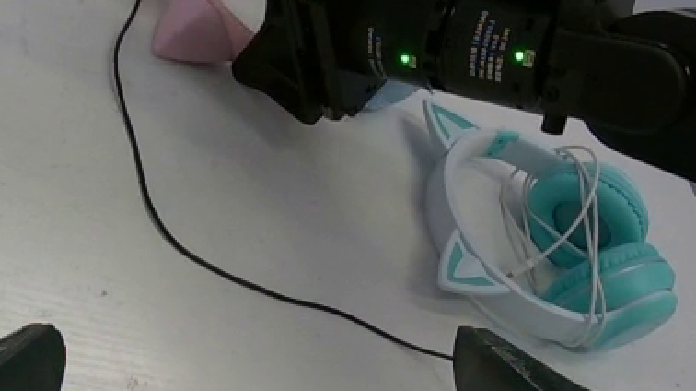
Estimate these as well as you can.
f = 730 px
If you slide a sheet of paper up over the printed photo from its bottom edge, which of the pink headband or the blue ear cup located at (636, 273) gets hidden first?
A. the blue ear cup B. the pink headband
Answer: A.
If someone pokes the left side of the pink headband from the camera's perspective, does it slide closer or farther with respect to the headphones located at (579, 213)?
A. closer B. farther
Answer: A.
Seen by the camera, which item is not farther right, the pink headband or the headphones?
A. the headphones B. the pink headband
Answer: B.
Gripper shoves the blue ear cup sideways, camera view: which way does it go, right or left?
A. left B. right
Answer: B.
